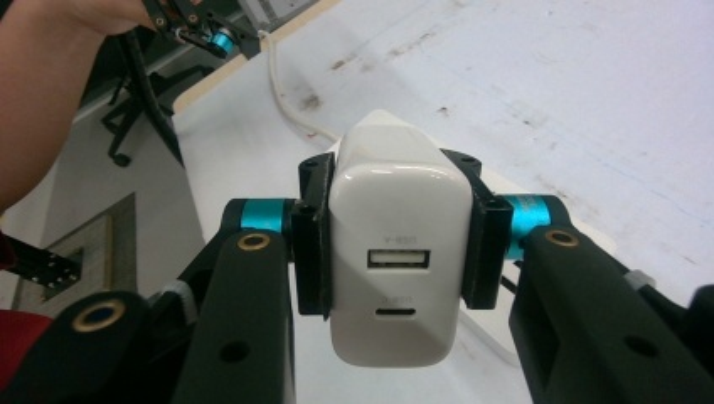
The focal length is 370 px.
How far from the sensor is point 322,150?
1.204 feet

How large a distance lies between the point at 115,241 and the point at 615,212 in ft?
5.731

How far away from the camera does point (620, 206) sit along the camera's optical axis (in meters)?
0.236

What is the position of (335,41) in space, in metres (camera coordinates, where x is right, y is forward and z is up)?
(-0.027, 0.477, 0.209)

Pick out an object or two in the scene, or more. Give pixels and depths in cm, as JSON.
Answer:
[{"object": "white USB charger", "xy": [401, 219], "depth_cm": 8.5}]

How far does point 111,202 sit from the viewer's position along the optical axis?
169.1cm

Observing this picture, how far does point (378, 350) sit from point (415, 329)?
1.2cm

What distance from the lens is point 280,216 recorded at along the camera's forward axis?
9.1 centimetres

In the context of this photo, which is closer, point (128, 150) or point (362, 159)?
point (362, 159)

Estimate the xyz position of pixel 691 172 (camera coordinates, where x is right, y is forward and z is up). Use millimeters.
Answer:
(213, 231, 18)

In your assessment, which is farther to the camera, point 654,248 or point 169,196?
point 169,196

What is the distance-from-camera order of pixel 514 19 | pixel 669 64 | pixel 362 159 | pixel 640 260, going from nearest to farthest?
pixel 362 159 < pixel 640 260 < pixel 669 64 < pixel 514 19

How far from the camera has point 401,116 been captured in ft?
1.160

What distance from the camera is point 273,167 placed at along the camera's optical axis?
14.96 inches

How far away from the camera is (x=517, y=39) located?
14.11 inches

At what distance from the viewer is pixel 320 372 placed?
0.245m

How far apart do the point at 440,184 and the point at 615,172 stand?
231 mm

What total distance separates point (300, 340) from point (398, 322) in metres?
0.188
